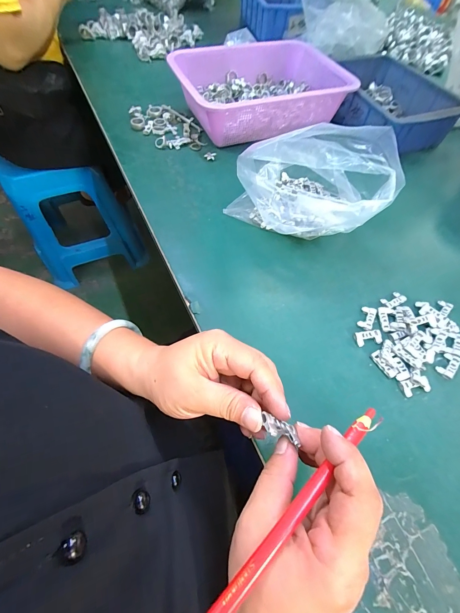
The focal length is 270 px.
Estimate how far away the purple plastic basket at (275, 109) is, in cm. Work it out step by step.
Endpoints: (185, 99), (359, 80)
Actual size ≈ 33.5 cm
Apparent size = sqrt((359 - 185)^2 + (99 - 80)^2) = 175 px
Distance from the camera = focal length * actual size / apparent size = 270 * 33.5 / 175 = 51.7 cm
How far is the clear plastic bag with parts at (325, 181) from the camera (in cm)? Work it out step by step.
Endpoints: (222, 210), (404, 177)
Actual size ≈ 24.5 cm
Apparent size = sqrt((404 - 222)^2 + (210 - 177)^2) = 185 px
Distance from the camera = focal length * actual size / apparent size = 270 * 24.5 / 185 = 35.8 cm
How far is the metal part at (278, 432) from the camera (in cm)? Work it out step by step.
Endpoints: (262, 412), (300, 447)
Actual size ≈ 3.4 cm
Apparent size = sqrt((300 - 262)^2 + (447 - 412)^2) = 52 px
Distance from the camera = focal length * actual size / apparent size = 270 * 3.4 / 52 = 17.7 cm
